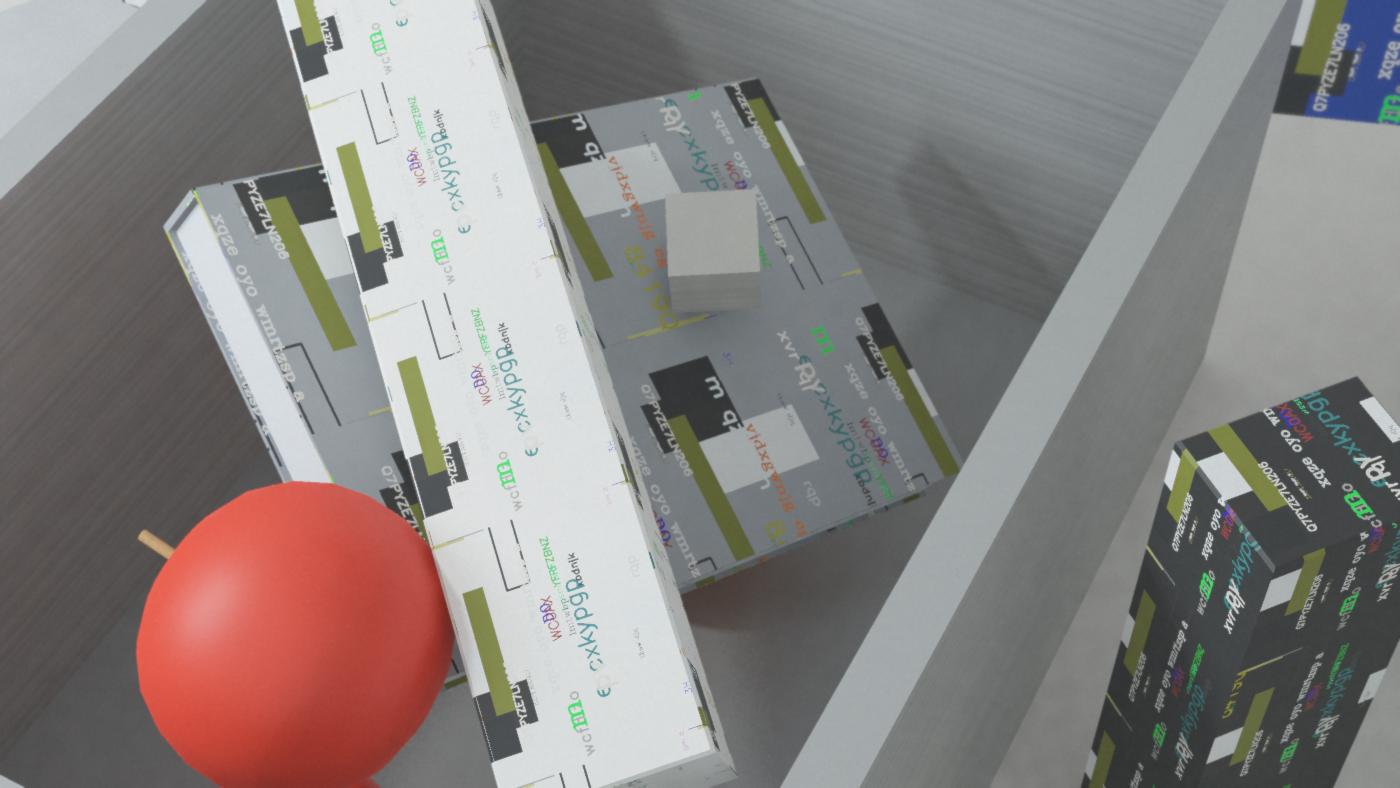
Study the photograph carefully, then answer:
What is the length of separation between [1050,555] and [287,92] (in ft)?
0.820

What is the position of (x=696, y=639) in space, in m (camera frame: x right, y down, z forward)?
(-0.001, 0.072, 0.643)

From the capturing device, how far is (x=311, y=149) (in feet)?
2.120

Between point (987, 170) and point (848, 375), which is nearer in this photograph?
point (848, 375)

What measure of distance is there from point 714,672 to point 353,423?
0.549 ft

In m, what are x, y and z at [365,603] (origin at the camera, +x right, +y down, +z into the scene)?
(-0.067, 0.042, 0.440)

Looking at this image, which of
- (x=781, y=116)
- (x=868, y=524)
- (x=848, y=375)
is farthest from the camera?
(x=781, y=116)

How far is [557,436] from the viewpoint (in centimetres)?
46.4

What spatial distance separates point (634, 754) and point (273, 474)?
27.2 centimetres

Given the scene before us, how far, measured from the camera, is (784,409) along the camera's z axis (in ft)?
1.929

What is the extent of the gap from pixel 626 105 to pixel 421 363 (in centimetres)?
15.5

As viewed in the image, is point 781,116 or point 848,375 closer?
point 848,375

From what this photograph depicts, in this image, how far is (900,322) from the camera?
28.49 inches

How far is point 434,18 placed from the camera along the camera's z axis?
0.498 meters

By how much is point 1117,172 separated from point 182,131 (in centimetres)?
27.5

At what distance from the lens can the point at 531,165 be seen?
1.604 ft

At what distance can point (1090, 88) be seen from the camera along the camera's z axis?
64.5 cm

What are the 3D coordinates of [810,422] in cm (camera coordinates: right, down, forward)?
(3.0, 0.8, 59.1)

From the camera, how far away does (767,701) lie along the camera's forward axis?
0.629m

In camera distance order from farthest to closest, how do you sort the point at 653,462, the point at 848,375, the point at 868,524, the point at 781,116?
the point at 781,116 → the point at 868,524 → the point at 848,375 → the point at 653,462

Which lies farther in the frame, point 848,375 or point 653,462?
point 848,375

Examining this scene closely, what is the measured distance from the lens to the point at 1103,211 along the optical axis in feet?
2.221

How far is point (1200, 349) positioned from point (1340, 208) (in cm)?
10.4
